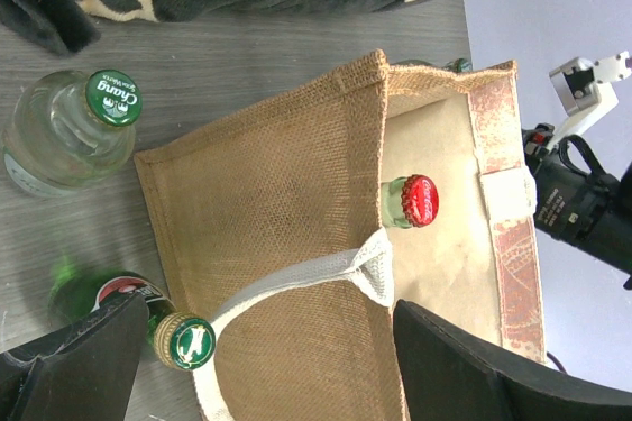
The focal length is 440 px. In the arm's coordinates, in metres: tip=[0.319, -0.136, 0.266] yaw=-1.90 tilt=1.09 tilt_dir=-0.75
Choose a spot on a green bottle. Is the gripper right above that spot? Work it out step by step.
Green bottle: pixel (181, 338)
Where the gripper would land: (74, 286)
Gap right in the image ≈ 0.005 m
Gap up in the image ≈ -0.021 m
Image right, in the arm's axes = (cos(yaw), sin(yaw)) = (cos(-1.90), sin(-1.90)) = (-0.323, -0.946)
Image up, in the arm's axes = (-sin(yaw), cos(yaw)) = (0.946, -0.323)
Move = gap right · image right + gap up · image up = 0.005 · (-0.323, -0.946) + (-0.021) · (0.946, -0.323) = (-0.021, 0.002) m
Target = tip + move = (0.319, -0.136) + (-0.021, 0.002) = (0.298, -0.134) m
Length of the move = √((-0.021)² + 0.002²) = 0.021 m
Lined up (within 0.02 m)? 0.021 ≥ 0.02, so no
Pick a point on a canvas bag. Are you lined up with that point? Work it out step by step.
Canvas bag: pixel (268, 190)
Where the gripper would land: (74, 286)
Gap right in the image ≈ 0.074 m
Gap up in the image ≈ 0.063 m
Image right, in the arm's axes = (cos(yaw), sin(yaw)) = (cos(-1.90), sin(-1.90)) = (-0.323, -0.946)
Image up, in the arm's axes = (-sin(yaw), cos(yaw)) = (0.946, -0.323)
Move = gap right · image right + gap up · image up = 0.074 · (-0.323, -0.946) + 0.063 · (0.946, -0.323) = (0.036, -0.090) m
Target = tip + move = (0.319, -0.136) + (0.036, -0.090) = (0.355, -0.226) m
Length of the move = √(0.036² + (-0.090)²) = 0.097 m
Lined up (within 0.02 m)? 0.097 ≥ 0.02, so no
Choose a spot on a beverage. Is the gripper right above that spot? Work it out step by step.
Beverage: pixel (69, 134)
Where the gripper would land: (74, 286)
Gap right in the image ≈ -0.039 m
Gap up in the image ≈ 0.080 m
Image right, in the arm's axes = (cos(yaw), sin(yaw)) = (cos(-1.90), sin(-1.90)) = (-0.323, -0.946)
Image up, in the arm's axes = (-sin(yaw), cos(yaw)) = (0.946, -0.323)
Move = gap right · image right + gap up · image up = -0.039 · (-0.323, -0.946) + 0.080 · (0.946, -0.323) = (0.088, 0.011) m
Target = tip + move = (0.319, -0.136) + (0.088, 0.011) = (0.407, -0.125) m
Length of the move = √(0.088² + 0.011²) = 0.089 m
Lined up (within 0.02 m)? 0.089 ≥ 0.02, so no
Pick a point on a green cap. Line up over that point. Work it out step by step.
Green cap: pixel (113, 99)
Where the gripper would land: (74, 286)
Gap right in the image ≈ -0.027 m, after correcting for the viewing angle (in raw pixels, the point is right of the landing spot)
Gap up in the image ≈ 0.091 m
Image right, in the arm's axes = (cos(yaw), sin(yaw)) = (cos(-1.90), sin(-1.90)) = (-0.323, -0.946)
Image up, in the arm's axes = (-sin(yaw), cos(yaw)) = (0.946, -0.323)
Move = gap right · image right + gap up · image up = -0.027 · (-0.323, -0.946) + 0.091 · (0.946, -0.323) = (0.095, -0.004) m
Target = tip + move = (0.319, -0.136) + (0.095, -0.004) = (0.414, -0.140) m
Length of the move = √(0.095² + (-0.004)²) = 0.095 m
Already lined up (within 0.02 m)? 0.095 ≥ 0.02, so no
